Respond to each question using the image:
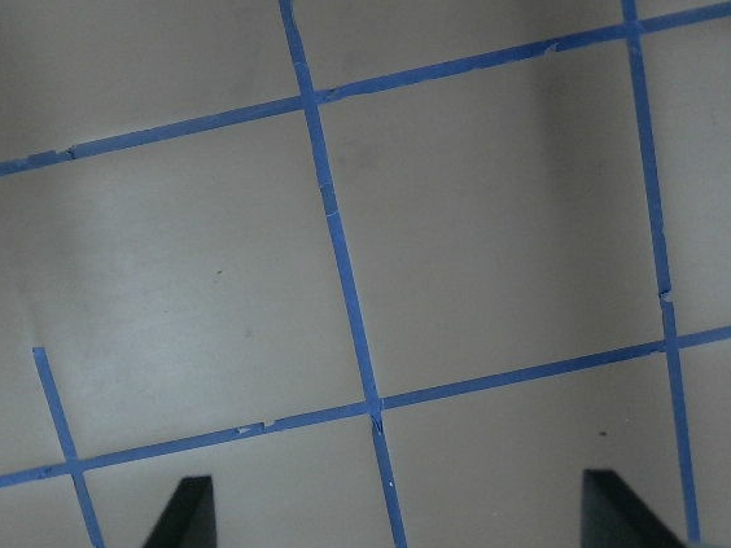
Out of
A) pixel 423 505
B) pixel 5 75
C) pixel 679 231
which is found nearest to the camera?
pixel 5 75

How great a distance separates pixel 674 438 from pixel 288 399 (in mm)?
313

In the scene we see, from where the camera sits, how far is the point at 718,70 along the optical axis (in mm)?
444

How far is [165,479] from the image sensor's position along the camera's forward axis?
0.486 m

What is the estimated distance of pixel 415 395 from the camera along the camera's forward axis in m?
0.481

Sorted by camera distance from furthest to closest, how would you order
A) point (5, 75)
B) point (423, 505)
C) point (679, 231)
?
point (423, 505), point (679, 231), point (5, 75)

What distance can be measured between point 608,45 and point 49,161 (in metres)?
0.417

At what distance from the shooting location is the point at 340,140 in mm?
443

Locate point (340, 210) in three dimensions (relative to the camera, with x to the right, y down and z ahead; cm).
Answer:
(-1.9, -4.8, 45.3)

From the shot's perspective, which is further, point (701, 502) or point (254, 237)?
point (701, 502)

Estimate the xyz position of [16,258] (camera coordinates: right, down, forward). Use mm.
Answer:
(-265, -12, 450)

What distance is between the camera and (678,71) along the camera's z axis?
17.45 inches

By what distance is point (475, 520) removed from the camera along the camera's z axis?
502mm

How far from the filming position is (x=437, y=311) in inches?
18.48

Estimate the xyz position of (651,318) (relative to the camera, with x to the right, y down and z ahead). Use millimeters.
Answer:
(222, 34, 476)

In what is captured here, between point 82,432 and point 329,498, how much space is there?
0.675ft

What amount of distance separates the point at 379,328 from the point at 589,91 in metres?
0.234

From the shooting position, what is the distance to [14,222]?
0.445m

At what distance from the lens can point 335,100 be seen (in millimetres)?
438

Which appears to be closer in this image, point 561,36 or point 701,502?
point 561,36

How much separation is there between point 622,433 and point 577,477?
5.1 centimetres

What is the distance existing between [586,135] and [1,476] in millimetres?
531

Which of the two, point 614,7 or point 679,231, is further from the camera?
point 679,231
